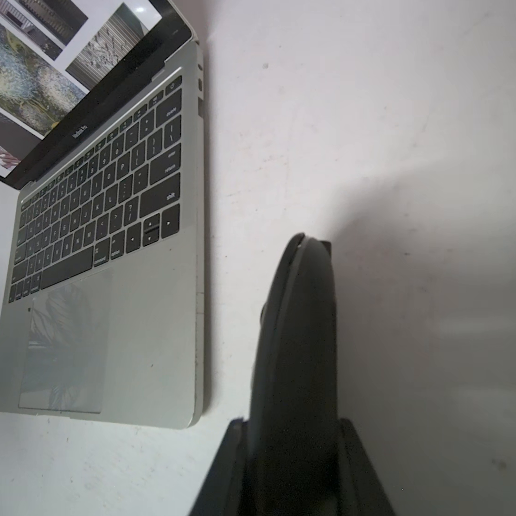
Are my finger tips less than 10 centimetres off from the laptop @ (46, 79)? No
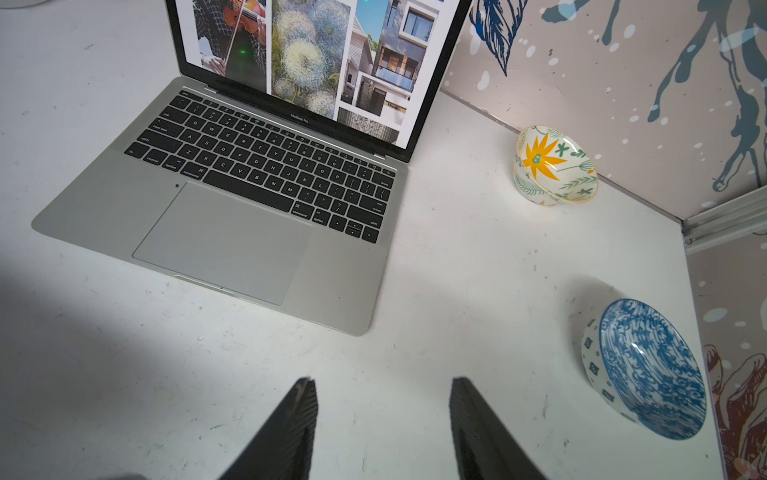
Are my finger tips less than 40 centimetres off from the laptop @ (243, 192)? Yes
